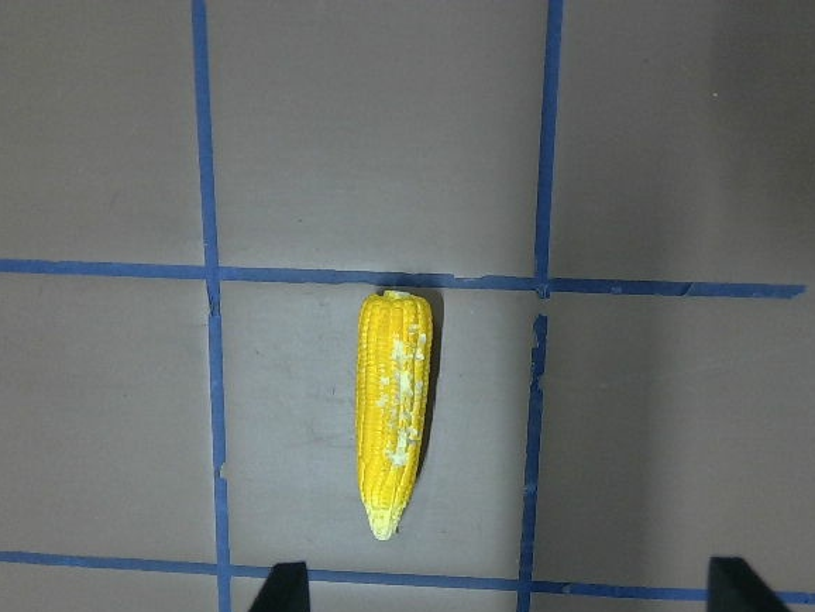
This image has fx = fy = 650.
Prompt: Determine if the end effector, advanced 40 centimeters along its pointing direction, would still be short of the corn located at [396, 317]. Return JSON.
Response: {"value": false}

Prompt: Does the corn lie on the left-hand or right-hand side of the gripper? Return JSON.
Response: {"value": "left"}

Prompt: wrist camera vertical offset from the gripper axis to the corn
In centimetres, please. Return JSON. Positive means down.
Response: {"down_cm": -4.1}

